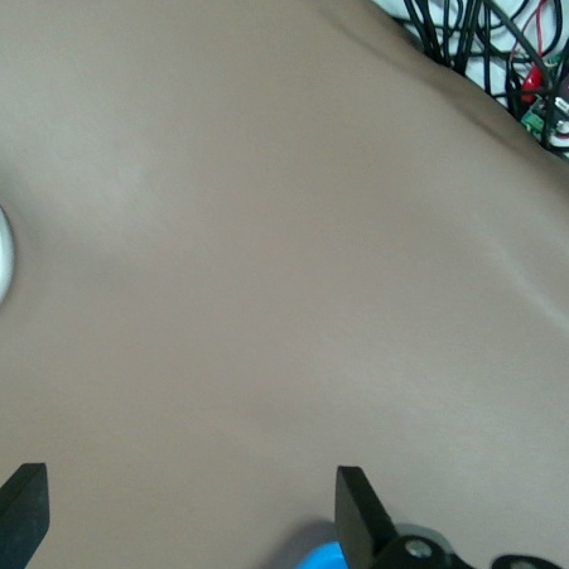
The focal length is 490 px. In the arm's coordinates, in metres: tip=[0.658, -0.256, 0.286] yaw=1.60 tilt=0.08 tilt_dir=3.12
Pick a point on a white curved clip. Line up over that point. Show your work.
White curved clip: at (0, 266)
Spot straight below the gripper: (210, 372)
Offset right in the picture ~ -0.187 m
Offset up in the picture ~ 0.101 m
Picture right, in the arm's axes = (cos(yaw), sin(yaw)) = (cos(1.60), sin(1.60)) = (-0.029, 1.000)
Picture up, in the arm's axes = (-sin(yaw), cos(yaw)) = (-1.000, -0.029)
Move = offset right * picture right + offset up * picture up = -0.187 * (-0.029, 1.000) + 0.101 * (-1.000, -0.029) = (-0.096, -0.190) m
New position = tip + move = (0.658, -0.256) + (-0.096, -0.190) = (0.562, -0.446) m
Distance to move = sqrt((-0.096)**2 + (-0.190)**2) = 0.213 m
Lined up before the move (within 0.02 m)? 0.213 >= 0.02, so no
